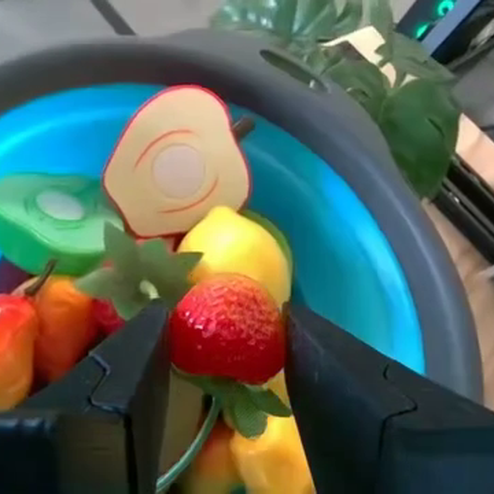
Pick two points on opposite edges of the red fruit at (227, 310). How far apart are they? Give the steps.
True span ≈ 2.3 cm
Endpoints: (227, 273), (227, 376)
Span in the image = 376 − 273 = 103 px
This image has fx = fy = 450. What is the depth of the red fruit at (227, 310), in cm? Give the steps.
Distance from the camera = focal length × true span / span in the image = 450 × 2.3 / 103 = 10.0 cm
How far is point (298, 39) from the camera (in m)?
0.239
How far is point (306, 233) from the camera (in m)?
0.196
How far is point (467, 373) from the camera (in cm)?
14.5
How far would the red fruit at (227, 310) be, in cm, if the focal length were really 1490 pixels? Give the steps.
Distance from the camera = focal length × true span / span in the image = 1490 × 2.3 / 103 = 33.3 cm
